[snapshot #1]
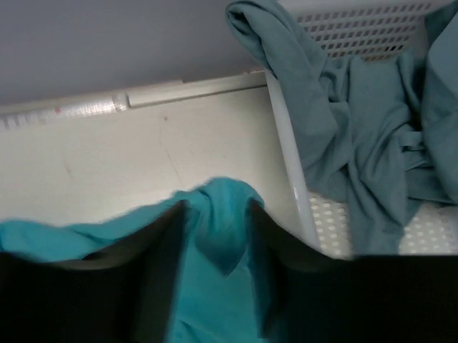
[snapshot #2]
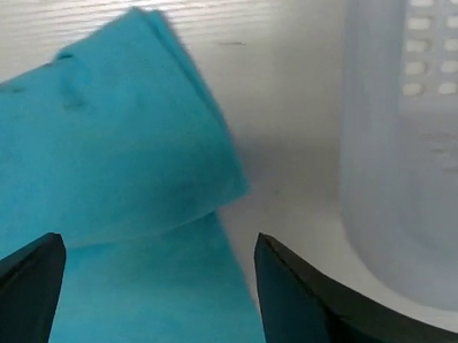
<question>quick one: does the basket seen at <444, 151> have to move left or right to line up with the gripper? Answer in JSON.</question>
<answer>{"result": "left"}</answer>
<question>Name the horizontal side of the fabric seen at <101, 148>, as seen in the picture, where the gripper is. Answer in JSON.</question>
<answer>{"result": "right"}</answer>
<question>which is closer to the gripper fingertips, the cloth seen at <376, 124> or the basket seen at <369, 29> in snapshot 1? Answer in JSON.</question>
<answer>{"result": "cloth"}</answer>
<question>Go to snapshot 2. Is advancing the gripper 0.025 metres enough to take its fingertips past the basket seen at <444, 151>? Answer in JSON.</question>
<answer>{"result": false}</answer>
